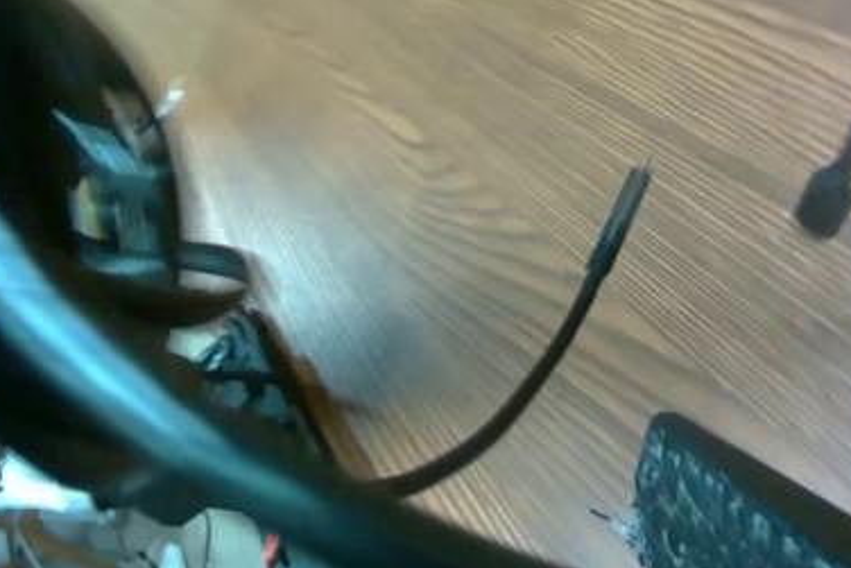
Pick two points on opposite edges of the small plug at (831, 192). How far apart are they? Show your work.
Real span ≈ 3.4 cm
Endpoints: (811, 234), (845, 165)
Apparent span = √((845 - 811)² + (234 - 165)²) = 77 px
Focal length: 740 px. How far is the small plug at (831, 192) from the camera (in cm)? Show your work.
Depth = focal length · real span / apparent span = 740 · 3.4 / 77 = 32.7 cm
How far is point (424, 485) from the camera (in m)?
0.432
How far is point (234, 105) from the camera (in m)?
0.813
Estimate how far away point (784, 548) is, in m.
0.065
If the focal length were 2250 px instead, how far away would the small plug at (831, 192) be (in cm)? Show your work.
Depth = focal length · real span / apparent span = 2250 · 3.4 / 77 = 99.4 cm
